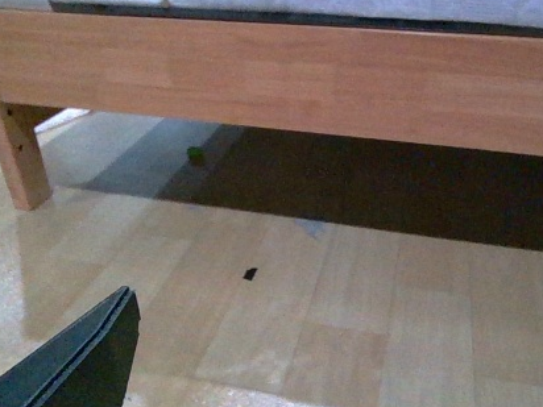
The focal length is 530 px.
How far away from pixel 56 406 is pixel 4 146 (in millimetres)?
1101

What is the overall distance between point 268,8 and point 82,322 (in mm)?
774

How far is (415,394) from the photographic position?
2.313ft

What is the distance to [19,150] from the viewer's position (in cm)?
107.8

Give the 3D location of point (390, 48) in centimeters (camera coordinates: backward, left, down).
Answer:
(-75.0, -17.5, -22.8)

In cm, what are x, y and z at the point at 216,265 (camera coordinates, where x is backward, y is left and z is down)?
(-95.9, 9.6, 11.1)

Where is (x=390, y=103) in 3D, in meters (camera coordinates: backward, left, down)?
(-0.787, -0.183, -0.153)

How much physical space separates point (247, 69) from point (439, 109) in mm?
306

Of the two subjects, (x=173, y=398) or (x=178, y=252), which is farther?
(x=178, y=252)

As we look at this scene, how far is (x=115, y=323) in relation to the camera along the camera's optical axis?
9.3 centimetres

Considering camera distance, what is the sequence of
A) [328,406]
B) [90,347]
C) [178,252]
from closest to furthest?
[90,347], [328,406], [178,252]

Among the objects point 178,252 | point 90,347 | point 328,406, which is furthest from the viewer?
point 178,252

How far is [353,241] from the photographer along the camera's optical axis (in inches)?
39.20

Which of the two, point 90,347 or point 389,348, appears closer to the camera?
point 90,347

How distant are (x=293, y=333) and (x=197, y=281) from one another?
8.22 inches

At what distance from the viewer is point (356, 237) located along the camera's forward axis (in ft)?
3.29

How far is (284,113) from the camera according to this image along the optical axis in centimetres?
84.7

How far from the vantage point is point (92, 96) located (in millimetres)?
942

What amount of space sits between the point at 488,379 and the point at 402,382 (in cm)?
12.0

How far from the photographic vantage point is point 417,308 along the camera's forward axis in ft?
2.76

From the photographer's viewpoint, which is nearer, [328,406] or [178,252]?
[328,406]

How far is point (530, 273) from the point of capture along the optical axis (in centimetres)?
89.3
